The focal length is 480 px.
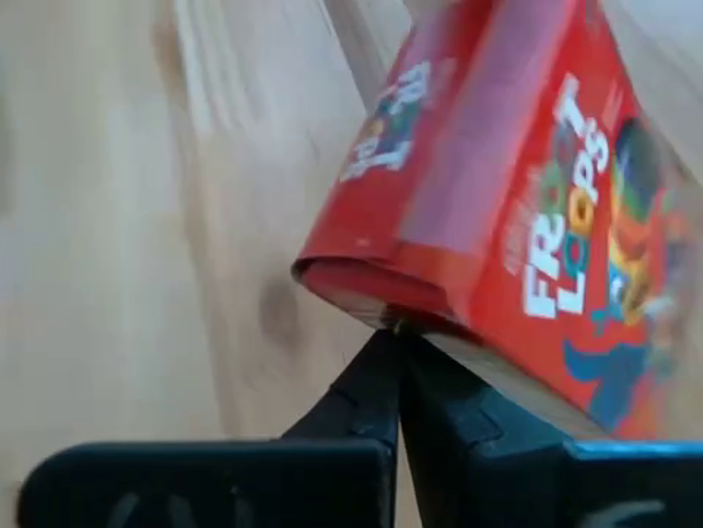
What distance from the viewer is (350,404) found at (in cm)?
6.8

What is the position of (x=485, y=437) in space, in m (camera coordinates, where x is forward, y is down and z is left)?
(0.059, 0.022, -0.017)

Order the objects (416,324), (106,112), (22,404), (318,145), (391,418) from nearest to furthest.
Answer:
(391,418) → (416,324) → (22,404) → (318,145) → (106,112)

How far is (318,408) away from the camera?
68 mm

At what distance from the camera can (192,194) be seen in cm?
23.3

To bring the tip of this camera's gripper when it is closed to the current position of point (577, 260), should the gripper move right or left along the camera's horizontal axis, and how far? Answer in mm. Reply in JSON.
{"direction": "right", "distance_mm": 38}

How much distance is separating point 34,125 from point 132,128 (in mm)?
58

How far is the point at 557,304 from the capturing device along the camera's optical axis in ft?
0.32

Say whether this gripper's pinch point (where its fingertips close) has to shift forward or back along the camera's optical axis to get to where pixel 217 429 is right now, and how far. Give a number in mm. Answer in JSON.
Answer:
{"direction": "forward", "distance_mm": 73}

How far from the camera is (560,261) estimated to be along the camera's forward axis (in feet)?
0.33

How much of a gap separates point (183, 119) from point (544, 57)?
0.694 feet

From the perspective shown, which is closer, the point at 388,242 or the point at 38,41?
the point at 388,242

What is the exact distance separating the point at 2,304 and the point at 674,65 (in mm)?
352

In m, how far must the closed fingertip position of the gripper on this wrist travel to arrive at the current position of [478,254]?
0.04

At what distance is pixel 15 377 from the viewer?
198 mm

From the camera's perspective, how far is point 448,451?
6.8 cm

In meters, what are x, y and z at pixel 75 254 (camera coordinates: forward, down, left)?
(0.223, -0.004, 0.129)

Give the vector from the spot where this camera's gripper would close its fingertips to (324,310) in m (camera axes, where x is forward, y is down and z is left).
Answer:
(0.092, 0.001, 0.024)

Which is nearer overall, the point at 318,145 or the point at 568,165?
the point at 568,165

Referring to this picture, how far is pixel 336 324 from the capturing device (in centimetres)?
19.7

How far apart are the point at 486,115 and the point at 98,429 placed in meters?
0.18

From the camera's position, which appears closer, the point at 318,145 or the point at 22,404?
the point at 22,404

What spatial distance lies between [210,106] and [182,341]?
13.2 centimetres

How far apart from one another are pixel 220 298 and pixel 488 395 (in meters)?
0.16

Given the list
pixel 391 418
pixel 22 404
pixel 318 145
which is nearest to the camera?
pixel 391 418

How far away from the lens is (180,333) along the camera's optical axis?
20.1cm

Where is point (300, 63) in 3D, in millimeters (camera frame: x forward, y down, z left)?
(269, -113, 29)
